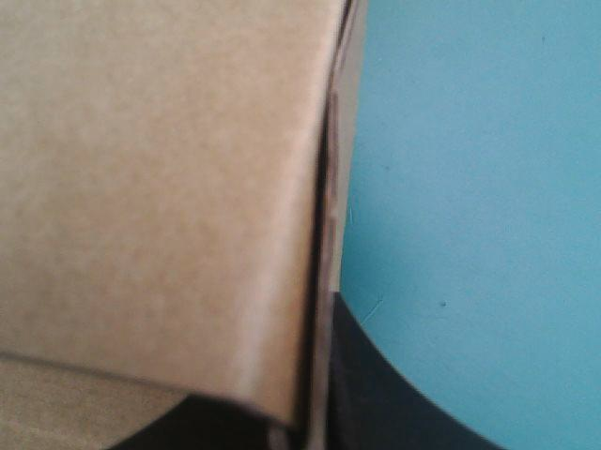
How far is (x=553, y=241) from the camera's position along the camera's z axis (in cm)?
27.6

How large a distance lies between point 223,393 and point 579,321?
269mm

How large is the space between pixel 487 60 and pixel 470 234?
0.349 feet

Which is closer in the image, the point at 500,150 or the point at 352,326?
the point at 352,326

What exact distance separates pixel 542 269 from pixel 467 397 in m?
0.087

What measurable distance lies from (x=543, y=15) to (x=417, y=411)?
0.286m

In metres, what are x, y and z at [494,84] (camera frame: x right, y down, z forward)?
(0.118, -0.072, 0.282)

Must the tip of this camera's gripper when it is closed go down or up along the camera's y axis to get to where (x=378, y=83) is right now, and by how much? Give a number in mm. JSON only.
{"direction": "up", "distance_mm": 107}

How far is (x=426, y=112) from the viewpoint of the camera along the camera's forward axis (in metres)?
0.286

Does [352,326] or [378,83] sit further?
[378,83]

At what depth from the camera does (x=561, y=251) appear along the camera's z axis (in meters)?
0.275

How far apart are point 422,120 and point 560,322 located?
14.4 centimetres

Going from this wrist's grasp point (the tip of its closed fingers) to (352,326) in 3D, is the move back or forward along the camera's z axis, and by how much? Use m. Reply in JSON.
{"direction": "back", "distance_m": 0.023}

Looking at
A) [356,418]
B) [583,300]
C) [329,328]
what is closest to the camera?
[356,418]

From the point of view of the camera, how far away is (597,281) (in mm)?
273

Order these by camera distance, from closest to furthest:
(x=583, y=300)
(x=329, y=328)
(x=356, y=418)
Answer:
1. (x=356, y=418)
2. (x=329, y=328)
3. (x=583, y=300)

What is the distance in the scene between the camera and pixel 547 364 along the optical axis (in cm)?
27.3

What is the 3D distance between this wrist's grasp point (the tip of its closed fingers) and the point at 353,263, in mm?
166

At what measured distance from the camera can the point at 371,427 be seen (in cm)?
6.5

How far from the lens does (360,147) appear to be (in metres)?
0.289

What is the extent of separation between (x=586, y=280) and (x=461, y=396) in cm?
9.9

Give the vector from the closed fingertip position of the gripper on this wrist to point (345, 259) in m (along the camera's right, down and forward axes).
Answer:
(0.027, 0.002, 0.164)

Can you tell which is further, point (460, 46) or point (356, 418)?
point (460, 46)

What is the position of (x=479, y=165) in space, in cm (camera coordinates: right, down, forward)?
(10.8, -2.3, 28.1)

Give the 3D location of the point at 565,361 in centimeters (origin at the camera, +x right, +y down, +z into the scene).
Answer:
(15.5, 9.2, 27.3)

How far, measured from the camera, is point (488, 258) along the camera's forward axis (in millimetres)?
279

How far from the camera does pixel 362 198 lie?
0.941 ft
